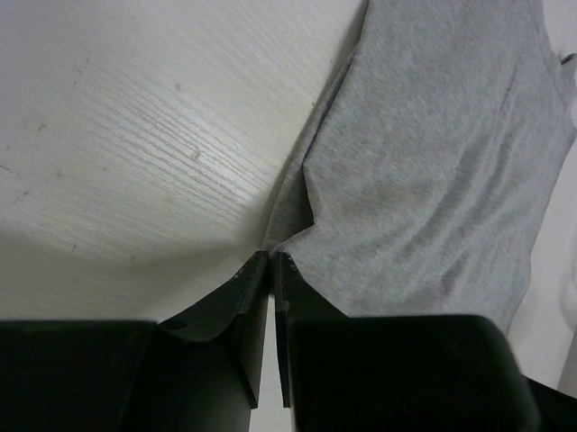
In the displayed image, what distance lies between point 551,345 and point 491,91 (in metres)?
0.503

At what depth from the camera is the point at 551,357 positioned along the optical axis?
1.894ft

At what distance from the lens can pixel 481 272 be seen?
316mm

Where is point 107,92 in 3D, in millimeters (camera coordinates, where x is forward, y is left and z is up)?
(115, 58, 43)

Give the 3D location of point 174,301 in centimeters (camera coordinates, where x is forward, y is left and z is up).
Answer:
(14.3, 4.4, -3.3)

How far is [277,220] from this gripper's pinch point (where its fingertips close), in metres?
0.024

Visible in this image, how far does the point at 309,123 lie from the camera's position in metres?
0.171

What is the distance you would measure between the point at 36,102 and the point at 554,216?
21.66 inches

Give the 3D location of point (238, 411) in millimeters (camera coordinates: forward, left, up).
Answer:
(77, 10, -42)

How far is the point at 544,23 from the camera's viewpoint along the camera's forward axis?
31.3 centimetres

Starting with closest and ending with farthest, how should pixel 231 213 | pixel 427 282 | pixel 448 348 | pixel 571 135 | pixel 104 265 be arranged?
pixel 448 348, pixel 104 265, pixel 231 213, pixel 427 282, pixel 571 135

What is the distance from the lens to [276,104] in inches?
6.17

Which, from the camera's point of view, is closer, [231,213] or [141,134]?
[141,134]

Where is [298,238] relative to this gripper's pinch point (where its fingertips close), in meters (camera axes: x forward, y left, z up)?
(0.023, -0.013, 0.008)

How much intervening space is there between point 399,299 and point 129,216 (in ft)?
0.608

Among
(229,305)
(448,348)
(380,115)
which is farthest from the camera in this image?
(380,115)

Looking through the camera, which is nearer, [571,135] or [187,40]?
[187,40]

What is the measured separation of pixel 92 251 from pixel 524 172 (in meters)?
0.380

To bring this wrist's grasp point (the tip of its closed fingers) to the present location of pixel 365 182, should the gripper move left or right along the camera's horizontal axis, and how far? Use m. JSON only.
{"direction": "right", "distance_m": 0.052}

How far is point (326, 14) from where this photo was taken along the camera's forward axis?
16.5 cm

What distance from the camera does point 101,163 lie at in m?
0.118

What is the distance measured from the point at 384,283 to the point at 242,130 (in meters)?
0.137

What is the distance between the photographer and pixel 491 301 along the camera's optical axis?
344 millimetres

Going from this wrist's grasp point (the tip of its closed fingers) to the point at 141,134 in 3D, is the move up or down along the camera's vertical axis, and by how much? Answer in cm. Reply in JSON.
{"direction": "up", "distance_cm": 4.7}

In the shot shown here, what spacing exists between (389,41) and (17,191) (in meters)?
0.188

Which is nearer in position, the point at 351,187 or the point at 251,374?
the point at 251,374

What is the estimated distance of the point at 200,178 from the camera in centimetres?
14.1
